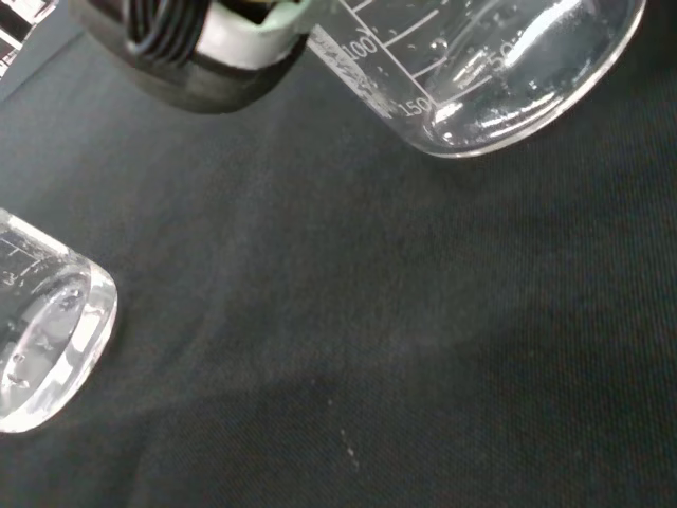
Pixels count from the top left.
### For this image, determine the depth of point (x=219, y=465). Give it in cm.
14.7 centimeters

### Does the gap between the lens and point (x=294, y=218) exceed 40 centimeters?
No

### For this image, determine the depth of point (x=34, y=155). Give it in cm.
40.8 centimeters

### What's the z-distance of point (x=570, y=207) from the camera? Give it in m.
0.125 meters

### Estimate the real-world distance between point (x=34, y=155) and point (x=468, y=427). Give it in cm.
37.7 centimeters

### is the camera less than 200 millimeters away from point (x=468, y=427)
Yes

